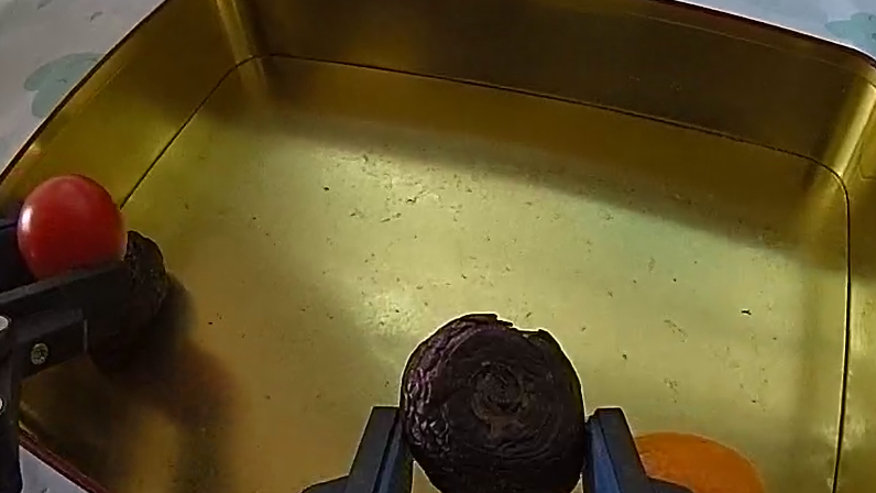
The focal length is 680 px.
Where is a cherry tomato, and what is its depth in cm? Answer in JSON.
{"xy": [67, 226], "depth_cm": 14.1}
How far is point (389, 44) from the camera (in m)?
0.233
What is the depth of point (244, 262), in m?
0.197
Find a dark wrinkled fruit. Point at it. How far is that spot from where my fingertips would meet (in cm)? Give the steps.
Where the fingertips would meet: at (500, 442), depth ≈ 12.9 cm
Dark wrinkled fruit: at (489, 394), depth ≈ 10.9 cm
Forward = object depth − fingertip depth = 10.9 − 12.9 = -2.0 cm
Right of the fingertips ≈ -0.2 cm
Down from the fingertips ≈ -1.4 cm
Total distance = √(forward² + right² + down²) = √((-2.0)² + (-0.2)² + (-1.4)²) = 2.4 cm
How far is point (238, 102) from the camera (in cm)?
24.1
